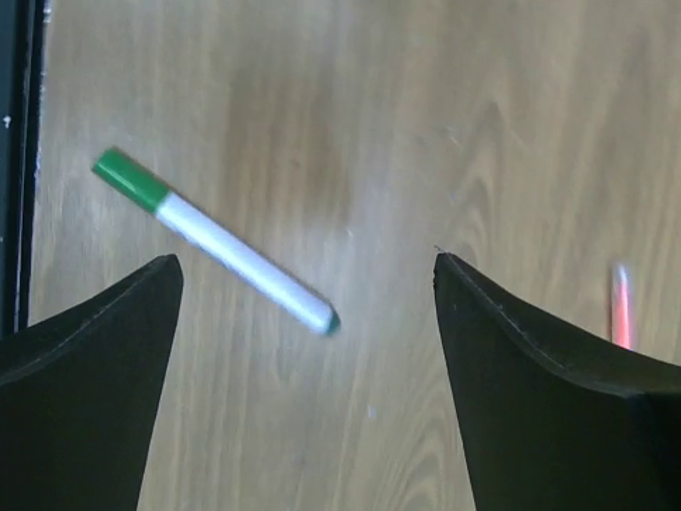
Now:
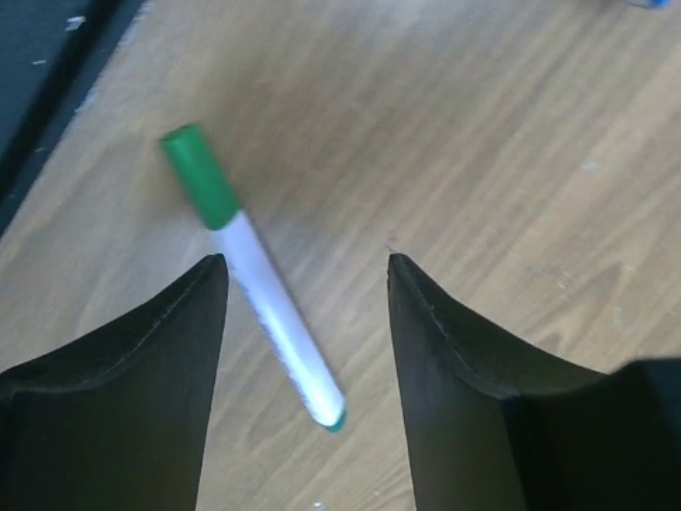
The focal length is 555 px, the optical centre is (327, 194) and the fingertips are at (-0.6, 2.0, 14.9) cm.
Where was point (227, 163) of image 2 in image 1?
[147, 163]
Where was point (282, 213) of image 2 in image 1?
[204, 182]
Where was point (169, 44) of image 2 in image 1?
[70, 104]
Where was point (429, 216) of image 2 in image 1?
[313, 135]
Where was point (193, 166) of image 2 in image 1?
[120, 178]
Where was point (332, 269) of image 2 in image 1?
[265, 207]
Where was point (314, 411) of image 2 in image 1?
[315, 327]
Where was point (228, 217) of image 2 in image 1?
[160, 200]
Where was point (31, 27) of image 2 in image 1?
out of view
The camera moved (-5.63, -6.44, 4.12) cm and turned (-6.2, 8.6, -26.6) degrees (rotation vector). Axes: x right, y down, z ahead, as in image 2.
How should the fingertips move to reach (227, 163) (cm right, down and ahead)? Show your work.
In image 1: (147, 163)
Lens distortion: small
Without the rotation = (147, 163) rotated by (6.2, -8.6, 26.6) degrees = (99, -4)
Parallax in y = -4 - 163 = -167 px
Pixels from centre = -4 - 194 = -198 px
Depth = (focal length * move down - pixels from centre * move ahead) / parallax = (555 * (-6.44) - (-198) * 4.12) / (-167) = (-3574.2 - (-815.76)) / (-167) = -2758.44 / (-167) = 16.5 cm
Right of the camera = (x - centre x) * depth / focal length = (227 - 327) * 16.5 / 555 = -3.0 cm
Down from the camera = (y - centre y) * depth / focal length = (163 - 194) * 16.5 / 555 = -0.9 cm
From the fingertips = (right, down, depth) - fingertips = (-3.0, -0.9, 16.5) - (-0.6, 2.0, 14.9) = (-2.4, -2.9, 1.6) cm
Is that point where the fingertips would close? no
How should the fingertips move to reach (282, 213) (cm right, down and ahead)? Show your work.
In image 1: (204, 182)
Lens distortion: small
Without the rotation = (204, 182) rotated by (6.2, -8.6, 26.6) degrees = (148, 45)
Parallax in y = 45 - 213 = -168 px
Pixels from centre = 45 - 194 = -149 px
Depth = (focal length * move down - pixels from centre * move ahead) / parallax = (555 * (-6.44) - (-149) * 4.12) / (-168) = (-3574.2 - (-613.88)) / (-168) = -2960.32 / (-168) = 17.6 cm
Right of the camera = (x - centre x) * depth / focal length = (282 - 327) * 17.6 / 555 = -1.4 cm
Down from the camera = (y - centre y) * depth / focal length = (213 - 194) * 17.6 / 555 = 0.6 cm
From the fingertips = (right, down, depth) - fingertips = (-1.4, 0.6, 17.6) - (-0.6, 2.0, 14.9) = (-0.8, -1.4, 2.7) cm
Is that point where the fingertips would close? no
